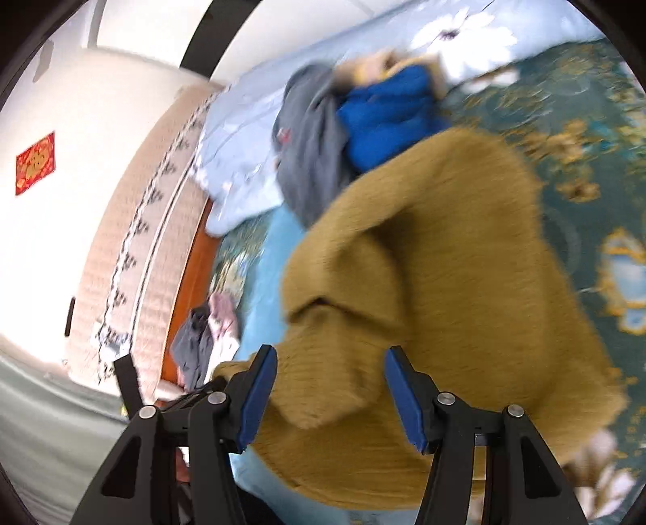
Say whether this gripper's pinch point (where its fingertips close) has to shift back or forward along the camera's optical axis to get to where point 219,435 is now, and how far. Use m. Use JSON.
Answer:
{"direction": "back", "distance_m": 0.068}

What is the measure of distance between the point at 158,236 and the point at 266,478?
98.4 centimetres

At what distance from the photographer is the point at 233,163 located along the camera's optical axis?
78.5 centimetres

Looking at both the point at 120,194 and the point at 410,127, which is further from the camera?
the point at 120,194

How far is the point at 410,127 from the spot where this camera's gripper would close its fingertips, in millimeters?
217

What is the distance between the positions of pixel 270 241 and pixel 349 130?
0.43 metres

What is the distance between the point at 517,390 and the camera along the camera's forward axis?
0.456ft

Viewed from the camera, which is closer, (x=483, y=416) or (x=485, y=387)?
(x=483, y=416)

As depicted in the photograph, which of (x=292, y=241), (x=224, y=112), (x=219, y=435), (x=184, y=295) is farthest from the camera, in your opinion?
(x=184, y=295)

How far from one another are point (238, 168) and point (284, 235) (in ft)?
1.41

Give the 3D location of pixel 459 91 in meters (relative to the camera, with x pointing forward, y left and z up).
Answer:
(0.262, -0.210, 0.302)

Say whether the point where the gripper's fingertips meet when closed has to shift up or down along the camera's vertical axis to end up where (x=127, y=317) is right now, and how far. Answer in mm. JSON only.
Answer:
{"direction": "down", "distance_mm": 103}

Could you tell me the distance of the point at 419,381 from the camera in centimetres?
8.7

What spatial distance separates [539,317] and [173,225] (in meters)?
1.18

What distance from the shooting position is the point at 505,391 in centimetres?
14.5

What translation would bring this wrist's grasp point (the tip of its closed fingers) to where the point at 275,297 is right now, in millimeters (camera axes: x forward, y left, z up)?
(380, 107, 5)

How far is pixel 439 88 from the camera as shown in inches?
10.05

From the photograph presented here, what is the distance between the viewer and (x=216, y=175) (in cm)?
87.6

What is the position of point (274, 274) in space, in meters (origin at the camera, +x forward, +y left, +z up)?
(0.545, 0.116, 0.017)

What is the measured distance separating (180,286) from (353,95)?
1002 mm

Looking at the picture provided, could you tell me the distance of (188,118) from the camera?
95.1 centimetres

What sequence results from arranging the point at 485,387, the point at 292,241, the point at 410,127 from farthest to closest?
the point at 292,241 > the point at 410,127 > the point at 485,387

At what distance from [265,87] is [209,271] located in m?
0.80

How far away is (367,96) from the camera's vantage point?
230 millimetres

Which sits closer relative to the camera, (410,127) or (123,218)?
(410,127)

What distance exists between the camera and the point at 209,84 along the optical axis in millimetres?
1018

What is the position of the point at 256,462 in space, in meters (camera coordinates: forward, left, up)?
(0.388, 0.140, -0.359)
